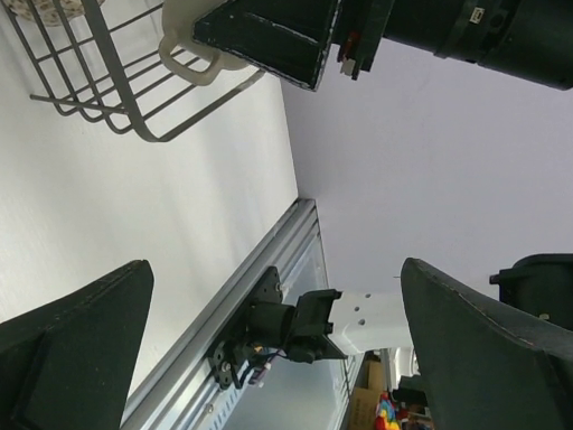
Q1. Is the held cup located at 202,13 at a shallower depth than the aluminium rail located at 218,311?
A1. yes

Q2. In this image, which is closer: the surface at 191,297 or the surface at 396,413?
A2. the surface at 191,297

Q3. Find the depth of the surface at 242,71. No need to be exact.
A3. 59 cm

